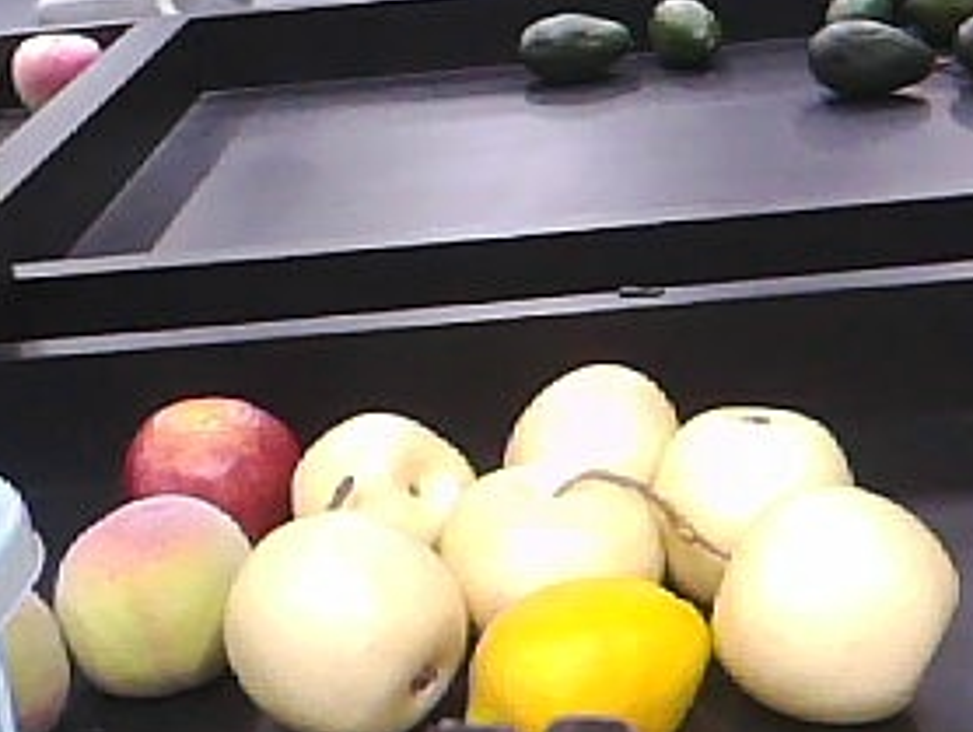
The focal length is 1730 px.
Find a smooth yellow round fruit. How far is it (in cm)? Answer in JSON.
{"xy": [582, 646], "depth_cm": 57.5}
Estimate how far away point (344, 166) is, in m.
1.340
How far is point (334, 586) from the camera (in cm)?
60.1
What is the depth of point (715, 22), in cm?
151.4
